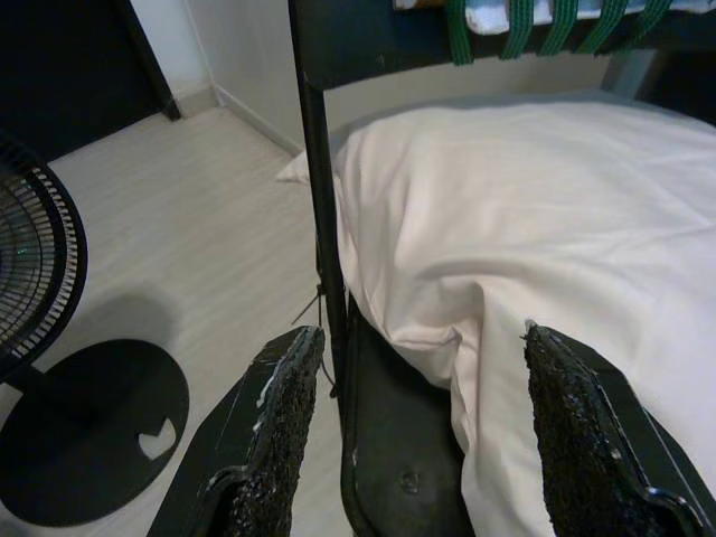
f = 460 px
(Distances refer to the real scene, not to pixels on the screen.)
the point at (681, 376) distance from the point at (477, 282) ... 0.101 meters.
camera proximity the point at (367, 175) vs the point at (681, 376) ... The point at (681, 376).
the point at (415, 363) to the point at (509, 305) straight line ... 0.111 meters.
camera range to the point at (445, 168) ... 0.327 meters.
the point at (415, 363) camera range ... 0.329 meters.
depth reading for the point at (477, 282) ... 0.253 meters.
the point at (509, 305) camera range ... 0.237 meters.
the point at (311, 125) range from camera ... 0.388 meters.
